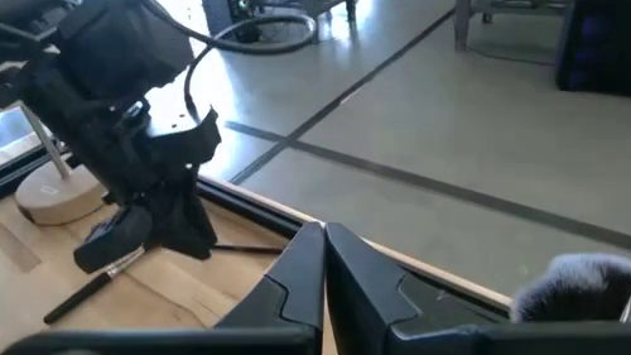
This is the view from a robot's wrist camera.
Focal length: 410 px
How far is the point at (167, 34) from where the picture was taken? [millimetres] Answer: ~283 millimetres
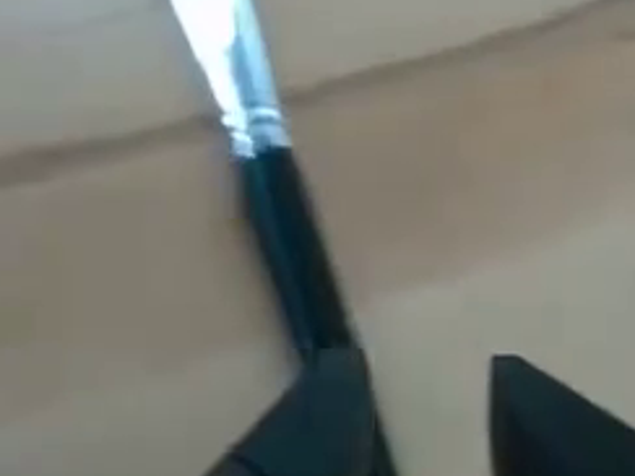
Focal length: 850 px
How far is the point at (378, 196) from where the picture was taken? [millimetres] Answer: ~178 millimetres
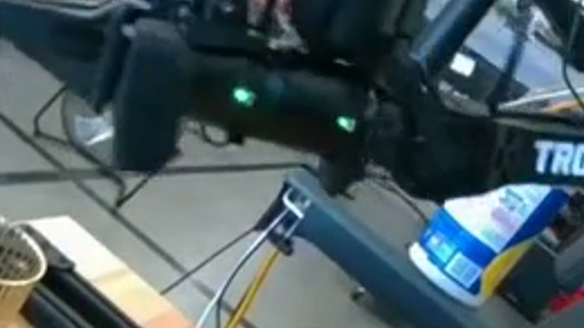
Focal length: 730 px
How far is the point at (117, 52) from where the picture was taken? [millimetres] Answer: ~377 millimetres
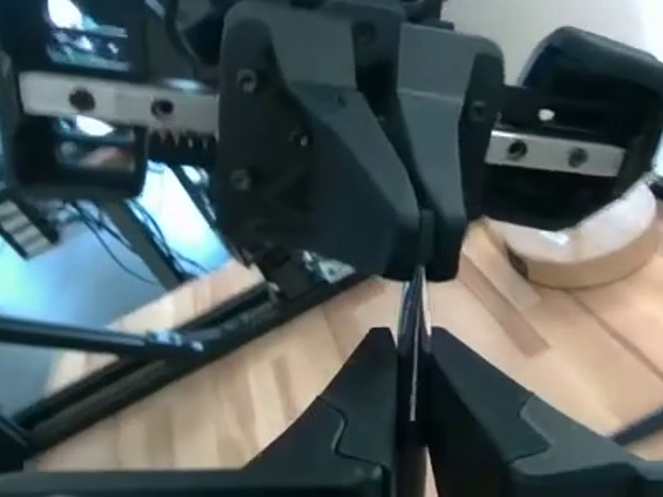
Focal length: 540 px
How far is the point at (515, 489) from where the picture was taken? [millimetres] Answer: ~57 millimetres
